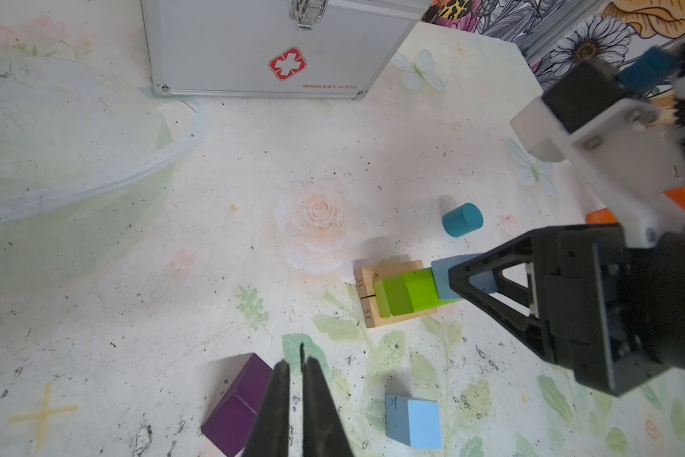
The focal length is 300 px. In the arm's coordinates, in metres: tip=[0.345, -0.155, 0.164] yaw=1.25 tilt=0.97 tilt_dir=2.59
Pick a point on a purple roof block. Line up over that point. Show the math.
Purple roof block: at (228, 425)
Spot straight below the gripper: (228, 375)
Offset right in the picture ≈ 0.001 m
Offset up in the picture ≈ -0.028 m
Picture right, in the arm's axes = (cos(yaw), sin(yaw)) = (cos(1.25), sin(1.25)) = (0.315, 0.949)
Picture up, in the arm's axes = (-sin(yaw), cos(yaw)) = (-0.949, 0.315)
Move = offset right × picture right + offset up × picture up = 0.001 × (0.315, 0.949) + (-0.028) × (-0.949, 0.315) = (0.027, -0.008) m
Goal = tip + move = (0.345, -0.155) + (0.027, -0.008) = (0.372, -0.163) m
Length of the move = √(0.027² + (-0.008)²) = 0.028 m
Already lined up (within 0.02 m)? 0.028 ≥ 0.02, so no
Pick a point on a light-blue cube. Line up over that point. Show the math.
Light-blue cube: at (413, 416)
Spot straight below the gripper: (228, 375)
Offset right in the picture ≈ 0.140 m
Offset up in the picture ≈ -0.027 m
Picture right, in the arm's axes = (cos(yaw), sin(yaw)) = (cos(1.25), sin(1.25)) = (0.315, 0.949)
Picture up, in the arm's axes = (-sin(yaw), cos(yaw)) = (-0.949, 0.315)
Move = offset right × picture right + offset up × picture up = 0.140 × (0.315, 0.949) + (-0.027) × (-0.949, 0.315) = (0.070, 0.124) m
Goal = tip + move = (0.345, -0.155) + (0.070, 0.124) = (0.415, -0.031) m
Length of the move = √(0.070² + 0.124²) = 0.142 m
Already lined up (within 0.02 m)? 0.142 ≥ 0.02, so no
